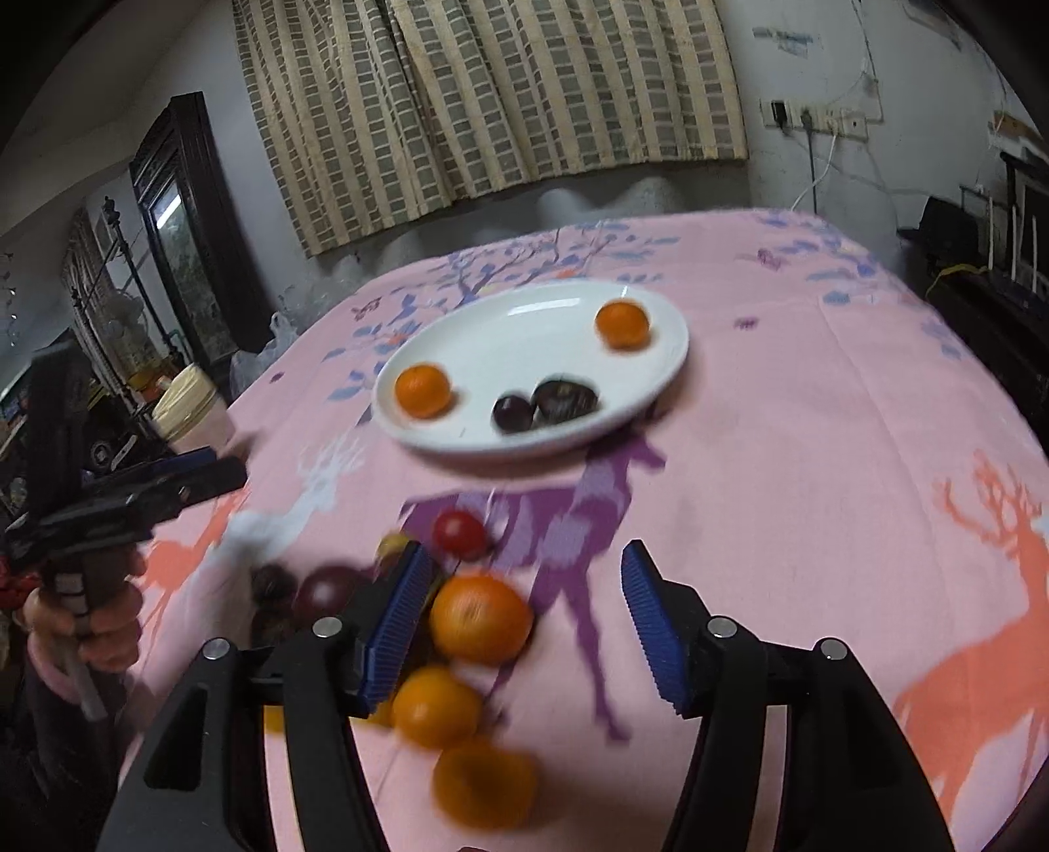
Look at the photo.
Question: If a torch held at the camera lights two identical objects, which ends up lit more weakly, the red tomato at (459,531) or the cream lid?
Answer: the cream lid

Question: If an outpainting tool extended the scene outward past the red tomato at (459,531), away from the cream lid, which border would grow, right or left?
Answer: right

Question: For someone standing across from the camera and looking straight back at it, is the cream lid to the right or left of the red tomato at (459,531)?
Answer: right

